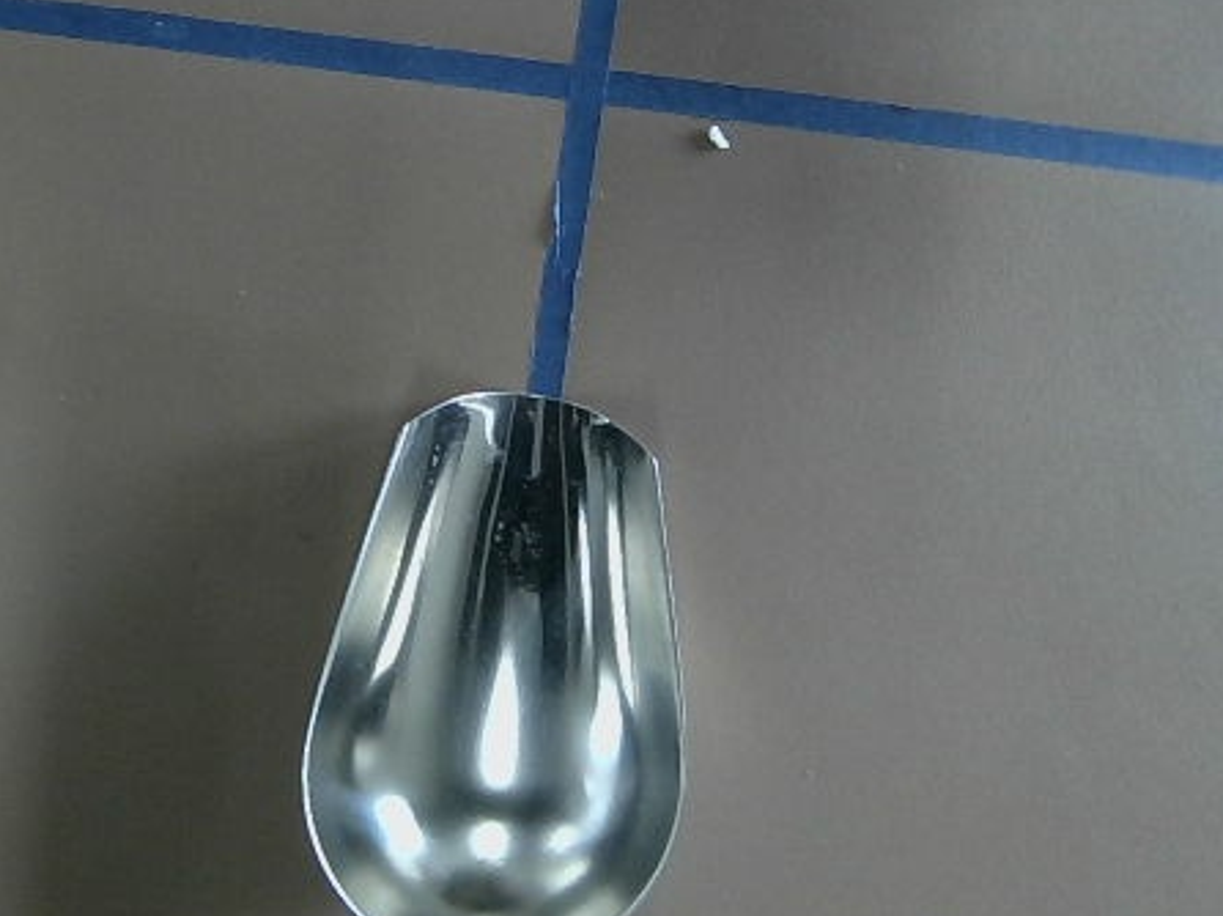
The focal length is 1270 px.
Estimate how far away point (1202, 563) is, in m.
0.355
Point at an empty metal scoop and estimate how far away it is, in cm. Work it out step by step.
Location: (500, 711)
Edge pixels: (308, 734), (681, 734)
Apparent size = 681 - 308 = 373 px
Real size ≈ 9.7 cm
Depth = focal length · real size / apparent size = 1270 · 9.7 / 373 = 33.0 cm
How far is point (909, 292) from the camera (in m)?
0.356
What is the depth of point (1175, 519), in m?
0.355
